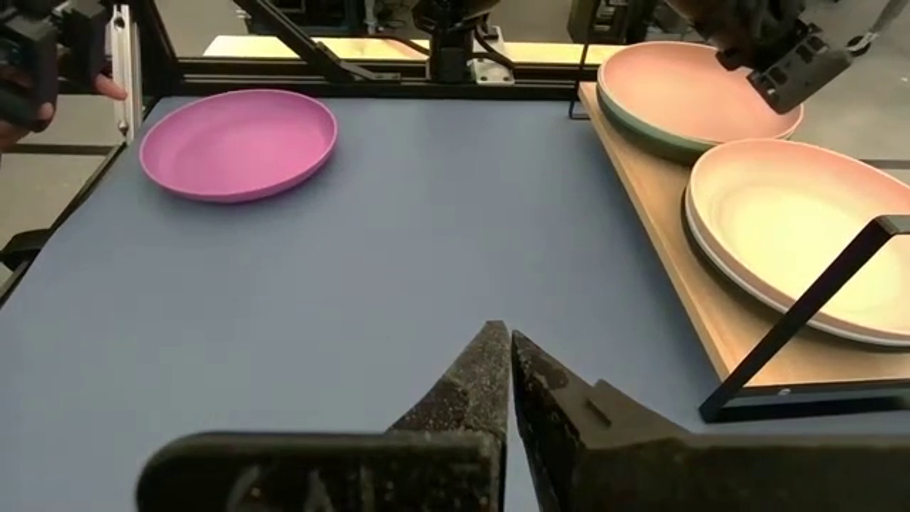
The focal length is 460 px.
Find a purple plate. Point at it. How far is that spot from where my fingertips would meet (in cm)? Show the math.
Where the fingertips would meet: at (502, 338), depth ≈ 10.9 cm
Purple plate: at (242, 142), depth ≈ 50.1 cm
Ahead = object depth - fingertip depth = 50.1 - 10.9 = 39.2 cm
Right of the fingertips ≈ -24.6 cm
Down from the fingertips ≈ -14.7 cm
Distance = sqrt(ahead^2 + right^2 + down^2) = sqrt(39.2^2 + (-24.6)^2 + (-14.7)^2) = 48.6 cm
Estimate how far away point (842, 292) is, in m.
0.326
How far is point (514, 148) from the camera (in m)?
0.520
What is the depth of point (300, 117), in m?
0.521
